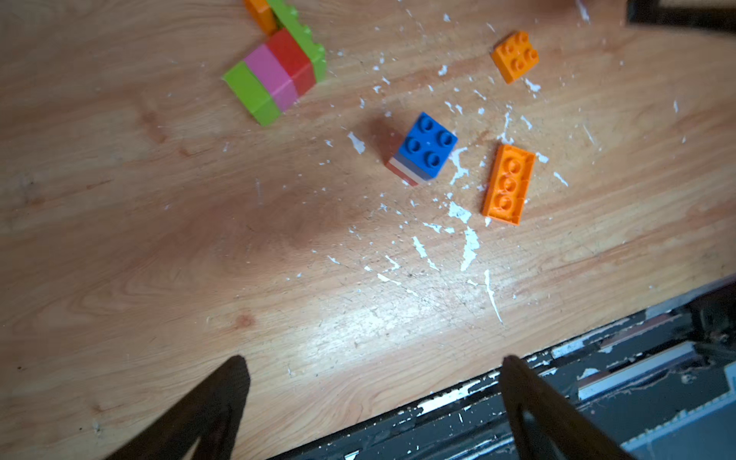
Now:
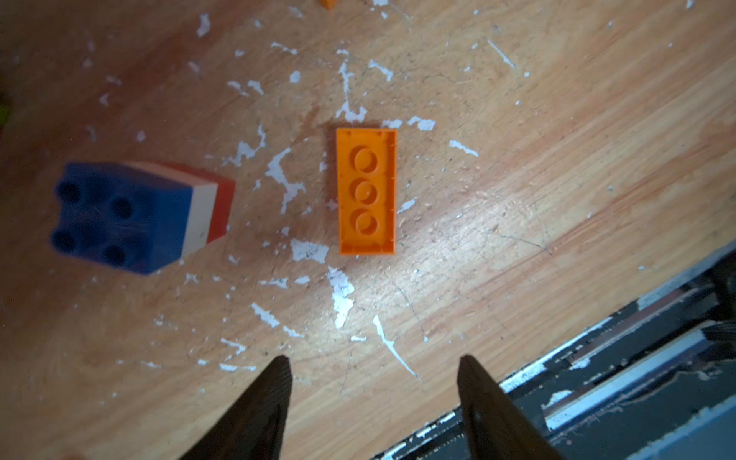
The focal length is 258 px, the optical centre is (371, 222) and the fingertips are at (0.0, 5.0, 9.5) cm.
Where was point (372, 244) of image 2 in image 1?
[505, 216]
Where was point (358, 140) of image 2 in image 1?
[511, 154]
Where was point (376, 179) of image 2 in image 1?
[517, 178]
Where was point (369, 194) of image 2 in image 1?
[510, 186]
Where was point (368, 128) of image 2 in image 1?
[519, 149]
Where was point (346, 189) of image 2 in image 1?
[497, 179]
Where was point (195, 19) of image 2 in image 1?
[439, 66]
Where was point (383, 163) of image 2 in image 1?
[522, 171]
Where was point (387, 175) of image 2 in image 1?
[522, 178]
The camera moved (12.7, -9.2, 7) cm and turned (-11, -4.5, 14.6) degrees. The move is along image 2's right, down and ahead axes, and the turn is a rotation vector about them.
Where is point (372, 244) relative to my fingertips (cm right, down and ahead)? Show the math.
Match in image 1: (505, 216)
Lens distortion: small
Corrected for the turn = (505, 216) rotated by (11, 4.5, -14.6) degrees = (524, 125)
Parallax in x = 524 - 372 = 152 px
Pixels from centre = 524 - 371 = 153 px
Depth = (focal length * move right - pixels from centre * move ahead) / parallax = (258 * 12.7 - 153 * 7) / 152 = (3276.6 - 1071) / 152 = 2205.6 / 152 = 14.5 cm
Right of the camera = (x - centre x) * depth / focal length = (372 - 371) * 14.5 / 258 = 0.1 cm
Down from the camera = (y - centre y) * depth / focal length = (244 - 222) * 14.5 / 258 = 1.2 cm
From the fingertips = (right, down, depth) - fingertips = (0.1, 1.2, 14.5) - (0.0, 5.0, 9.5) = (0.1, -3.8, 5.0) cm
Between the fingers? no
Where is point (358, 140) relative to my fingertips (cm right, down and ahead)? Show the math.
Match in image 1: (511, 154)
Lens distortion: small
Corrected for the turn = (511, 154) rotated by (11, 4.5, -14.6) degrees = (521, 51)
Parallax in x = 521 - 358 = 163 px
Pixels from centre = 521 - 371 = 150 px
Depth = (focal length * move right - pixels from centre * move ahead) / parallax = (258 * 12.7 - 150 * 7) / 163 = (3276.6 - 1050) / 163 = 2226.6 / 163 = 13.7 cm
Right of the camera: about -0.7 cm
Down from the camera: about -4.1 cm
From the fingertips = (right, down, depth) - fingertips = (-0.7, -4.1, 13.7) - (0.0, 5.0, 9.5) = (-0.7, -9.1, 4.2) cm
Between the fingers? no
